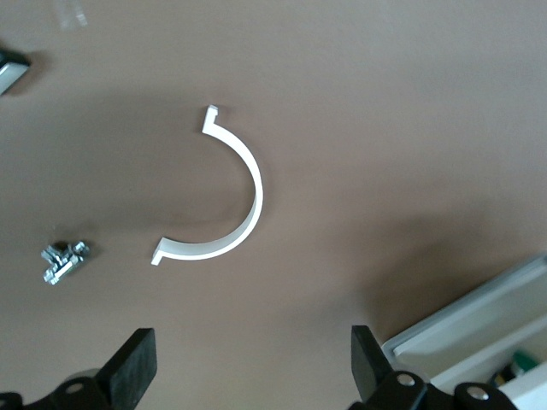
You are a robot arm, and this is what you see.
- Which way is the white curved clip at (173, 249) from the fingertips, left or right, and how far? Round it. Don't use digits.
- eleven centimetres left
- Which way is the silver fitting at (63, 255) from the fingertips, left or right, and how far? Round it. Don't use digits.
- twenty-three centimetres left
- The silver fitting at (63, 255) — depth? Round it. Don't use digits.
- thirty-eight centimetres
